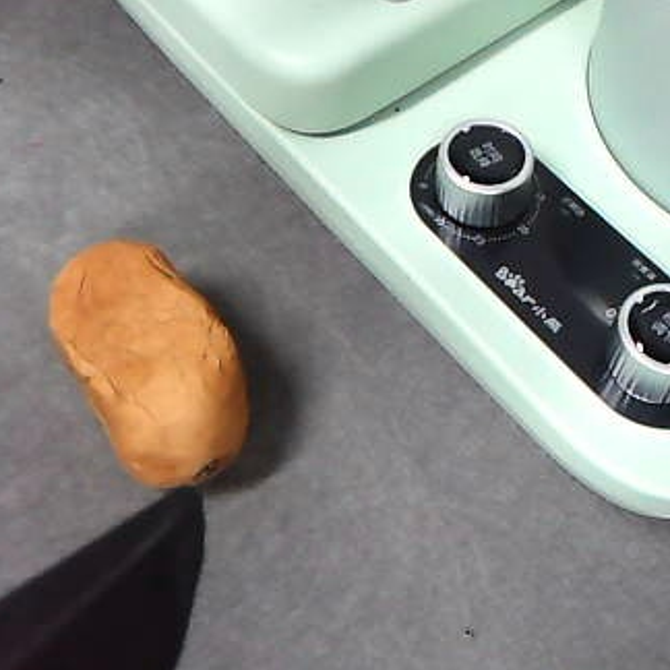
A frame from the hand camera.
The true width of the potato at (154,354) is 0.05 m.
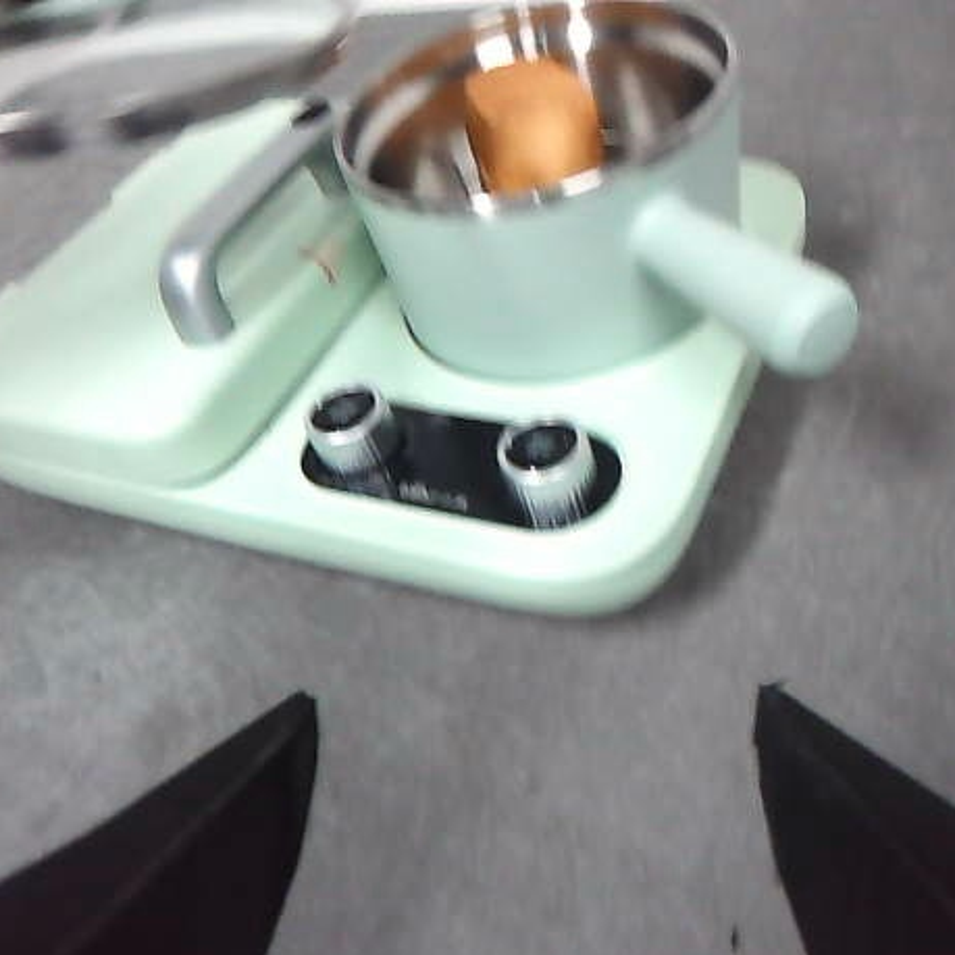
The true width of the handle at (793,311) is 0.03 m.
